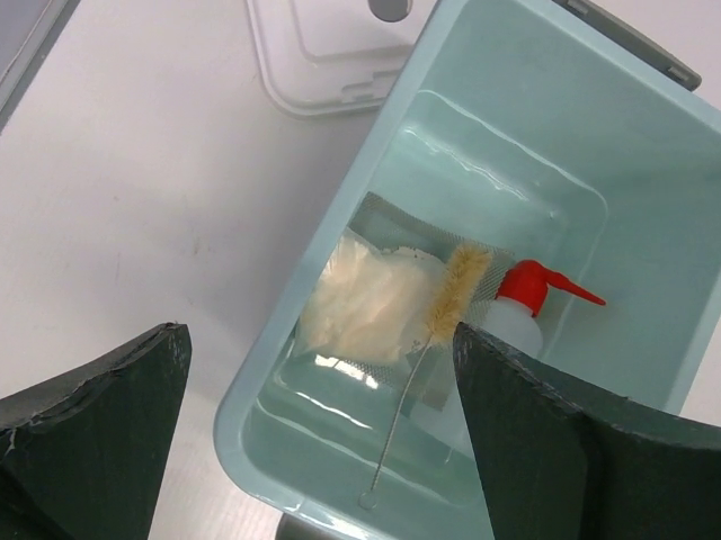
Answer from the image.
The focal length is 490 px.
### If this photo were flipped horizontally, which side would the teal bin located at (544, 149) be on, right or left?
Left

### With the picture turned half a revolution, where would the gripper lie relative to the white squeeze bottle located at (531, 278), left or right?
Right

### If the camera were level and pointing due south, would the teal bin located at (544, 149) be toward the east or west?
West

